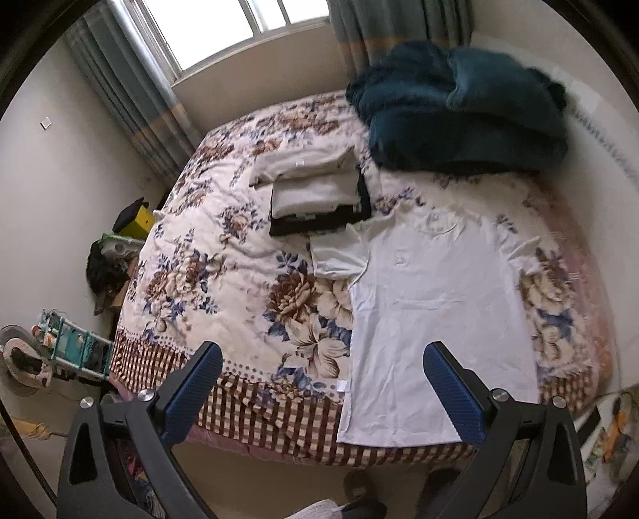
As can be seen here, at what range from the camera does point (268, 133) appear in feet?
4.290

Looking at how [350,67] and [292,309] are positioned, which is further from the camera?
[350,67]

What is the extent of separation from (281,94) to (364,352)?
6.563ft

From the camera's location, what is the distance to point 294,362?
2.008 ft

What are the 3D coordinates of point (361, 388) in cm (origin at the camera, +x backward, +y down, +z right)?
(-52.6, 28.9, 9.5)

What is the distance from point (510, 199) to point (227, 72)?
6.945 ft

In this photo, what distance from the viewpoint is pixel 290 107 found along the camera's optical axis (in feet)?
4.708

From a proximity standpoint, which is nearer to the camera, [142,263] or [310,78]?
[142,263]

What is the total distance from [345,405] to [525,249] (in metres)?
0.624

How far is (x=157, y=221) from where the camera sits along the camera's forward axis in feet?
3.903

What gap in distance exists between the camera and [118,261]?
1.351 meters

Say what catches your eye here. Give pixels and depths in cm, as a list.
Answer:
- floral bedspread (224, 272): 83.9 cm

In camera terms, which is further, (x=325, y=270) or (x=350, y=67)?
(x=350, y=67)

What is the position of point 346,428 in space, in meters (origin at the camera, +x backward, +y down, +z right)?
(-0.477, 0.376, 0.056)

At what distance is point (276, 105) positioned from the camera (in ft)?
5.066

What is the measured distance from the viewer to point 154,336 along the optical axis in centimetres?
76.3

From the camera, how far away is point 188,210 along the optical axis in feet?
3.681

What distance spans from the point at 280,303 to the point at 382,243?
1.129 feet
